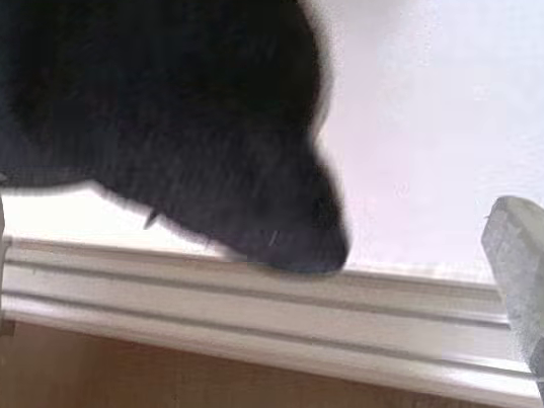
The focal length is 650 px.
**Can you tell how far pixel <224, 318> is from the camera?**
75.1 centimetres

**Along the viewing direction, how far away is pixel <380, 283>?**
68.7 centimetres

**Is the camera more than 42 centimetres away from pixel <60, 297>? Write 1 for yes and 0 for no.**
1

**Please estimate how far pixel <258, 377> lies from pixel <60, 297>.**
28.3 centimetres

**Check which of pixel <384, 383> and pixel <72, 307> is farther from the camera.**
pixel <72, 307>

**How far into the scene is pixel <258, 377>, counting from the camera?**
78.5 centimetres

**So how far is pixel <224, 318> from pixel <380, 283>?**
18.4 centimetres

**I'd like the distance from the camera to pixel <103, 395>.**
85.8 centimetres

